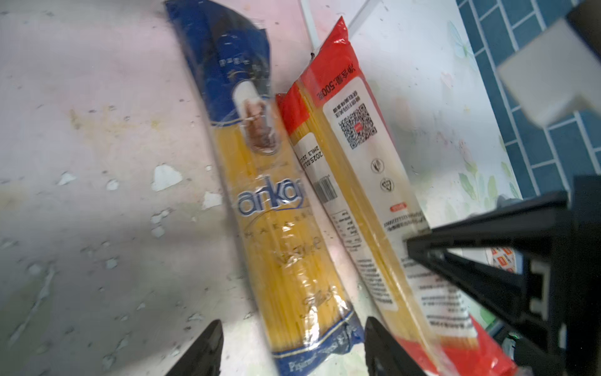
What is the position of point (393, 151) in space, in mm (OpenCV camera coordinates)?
(74, -34, 155)

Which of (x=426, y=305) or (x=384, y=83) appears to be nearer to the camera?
(x=426, y=305)

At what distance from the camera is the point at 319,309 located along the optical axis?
5.79 inches

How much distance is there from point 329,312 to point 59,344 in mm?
160

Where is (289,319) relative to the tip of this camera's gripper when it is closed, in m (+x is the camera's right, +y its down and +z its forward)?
(-0.003, 0.023, 0.046)

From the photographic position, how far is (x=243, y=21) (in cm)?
16.5

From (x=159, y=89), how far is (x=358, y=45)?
25.4cm

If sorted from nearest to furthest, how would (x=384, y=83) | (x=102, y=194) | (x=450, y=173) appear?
(x=102, y=194) → (x=384, y=83) → (x=450, y=173)

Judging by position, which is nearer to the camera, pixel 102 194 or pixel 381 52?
pixel 102 194

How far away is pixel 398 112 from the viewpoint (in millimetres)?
296

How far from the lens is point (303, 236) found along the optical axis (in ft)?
0.51

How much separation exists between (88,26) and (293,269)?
0.717 ft

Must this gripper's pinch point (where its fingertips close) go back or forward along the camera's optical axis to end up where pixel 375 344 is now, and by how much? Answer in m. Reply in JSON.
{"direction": "back", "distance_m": 0.018}

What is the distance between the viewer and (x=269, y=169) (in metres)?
0.15

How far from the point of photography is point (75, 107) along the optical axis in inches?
5.49

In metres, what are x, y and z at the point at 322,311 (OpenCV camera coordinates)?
(0.021, 0.072, 0.148)

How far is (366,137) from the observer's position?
0.16 m

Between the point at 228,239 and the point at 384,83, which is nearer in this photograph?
the point at 228,239

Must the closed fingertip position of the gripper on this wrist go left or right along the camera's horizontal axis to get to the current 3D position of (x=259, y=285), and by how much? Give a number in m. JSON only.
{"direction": "left", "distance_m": 0.024}

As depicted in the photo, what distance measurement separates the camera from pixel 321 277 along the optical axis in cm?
15.4

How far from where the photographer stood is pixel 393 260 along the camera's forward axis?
0.17 meters

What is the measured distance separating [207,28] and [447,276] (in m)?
0.23

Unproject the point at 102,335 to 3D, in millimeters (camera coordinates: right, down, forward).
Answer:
(-114, 74, 125)

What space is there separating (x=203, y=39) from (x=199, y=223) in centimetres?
12.5

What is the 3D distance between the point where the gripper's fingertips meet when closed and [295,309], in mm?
50

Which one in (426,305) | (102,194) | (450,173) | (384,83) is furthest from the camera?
(450,173)

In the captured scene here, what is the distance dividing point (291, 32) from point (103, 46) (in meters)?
0.17
